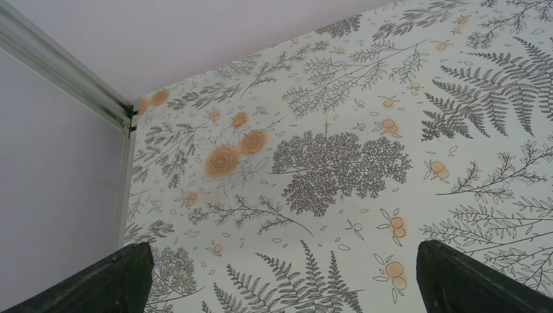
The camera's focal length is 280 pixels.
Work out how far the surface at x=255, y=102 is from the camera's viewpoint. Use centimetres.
Depth: 33.6 cm.

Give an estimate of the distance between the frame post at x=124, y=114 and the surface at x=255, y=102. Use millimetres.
That's roughly 226 mm.

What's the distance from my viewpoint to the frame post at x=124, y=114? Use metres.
The camera is 0.426 m from the frame post at x=124, y=114.

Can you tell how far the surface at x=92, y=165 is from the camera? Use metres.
Somewhere near 0.370 m.

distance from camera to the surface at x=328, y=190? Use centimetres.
Depth: 26.0 cm.

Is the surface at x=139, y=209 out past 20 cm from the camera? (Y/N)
Y.

